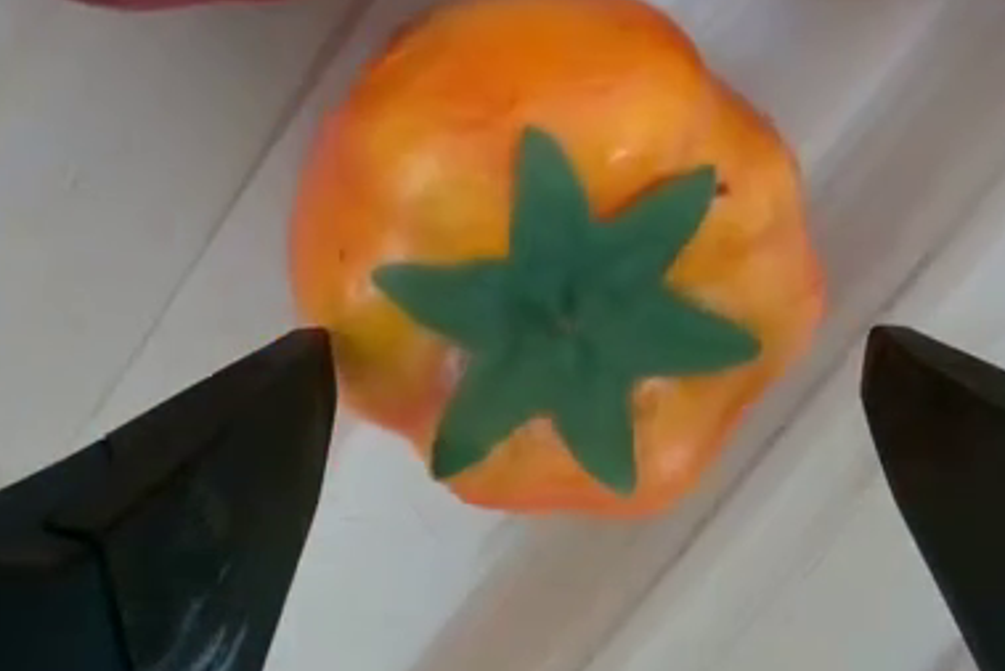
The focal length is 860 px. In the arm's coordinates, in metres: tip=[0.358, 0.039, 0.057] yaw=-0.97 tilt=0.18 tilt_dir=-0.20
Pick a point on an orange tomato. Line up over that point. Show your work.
Orange tomato: pixel (560, 245)
Spot straight below the gripper: (603, 370)
Error right in the picture ≈ -0.006 m
Error up in the picture ≈ 0.018 m
Picture right, in the arm's axes = (cos(yaw), sin(yaw)) = (cos(-0.97), sin(-0.97)) = (0.565, -0.825)
Picture up, in the arm's axes = (-sin(yaw), cos(yaw)) = (0.825, 0.565)
Move = error right × picture right + error up × picture up = -0.006 × (0.565, -0.825) + 0.018 × (0.825, 0.565) = (0.011, 0.015) m
Target = tip + move = (0.358, 0.039) + (0.011, 0.015) = (0.369, 0.054) m
Distance to move = √(0.011² + 0.015²) = 0.019 m
Already lined up (within 0.02 m)? 0.019 < 0.02, so yes
